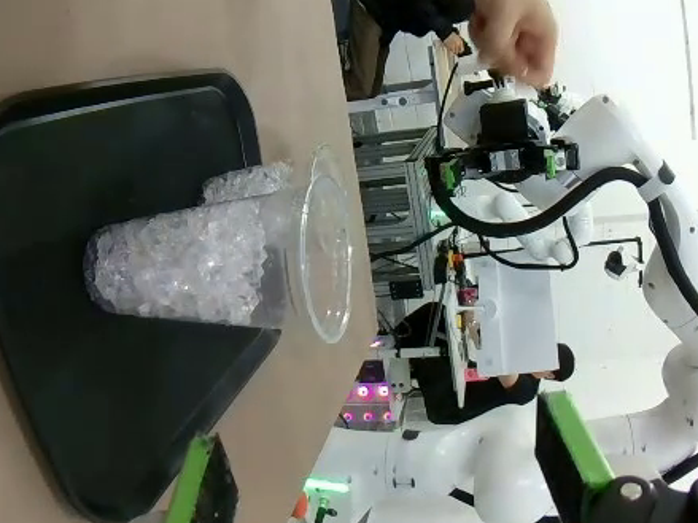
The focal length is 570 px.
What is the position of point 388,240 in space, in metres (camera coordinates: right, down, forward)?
(0.186, -0.098, 2.685)

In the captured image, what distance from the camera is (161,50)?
16.42 inches

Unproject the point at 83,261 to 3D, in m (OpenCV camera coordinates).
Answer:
(-0.165, -0.001, 0.331)

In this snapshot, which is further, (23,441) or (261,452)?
(261,452)

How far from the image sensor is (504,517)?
74.0 centimetres

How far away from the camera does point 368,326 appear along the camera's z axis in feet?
3.175

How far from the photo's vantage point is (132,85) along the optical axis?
364 millimetres

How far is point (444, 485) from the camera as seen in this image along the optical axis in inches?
33.65

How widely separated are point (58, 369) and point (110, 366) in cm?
4.9

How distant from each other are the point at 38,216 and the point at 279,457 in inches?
15.52

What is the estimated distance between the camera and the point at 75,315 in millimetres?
322

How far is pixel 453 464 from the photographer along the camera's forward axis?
853 millimetres

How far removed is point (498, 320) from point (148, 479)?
93.65 inches

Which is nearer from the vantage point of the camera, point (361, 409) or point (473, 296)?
point (473, 296)

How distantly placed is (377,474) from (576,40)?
11.726 feet

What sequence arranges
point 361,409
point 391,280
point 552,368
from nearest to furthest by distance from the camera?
point 552,368 < point 391,280 < point 361,409

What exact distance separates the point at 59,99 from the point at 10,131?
0.127ft

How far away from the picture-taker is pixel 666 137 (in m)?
3.539

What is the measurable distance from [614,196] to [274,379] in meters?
3.611

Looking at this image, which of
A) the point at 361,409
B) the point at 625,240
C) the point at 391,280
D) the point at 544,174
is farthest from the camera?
the point at 625,240

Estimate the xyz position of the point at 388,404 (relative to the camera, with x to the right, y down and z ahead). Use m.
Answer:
(0.208, 0.763, 2.985)

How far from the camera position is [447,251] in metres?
2.749

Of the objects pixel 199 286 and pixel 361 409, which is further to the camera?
pixel 361 409
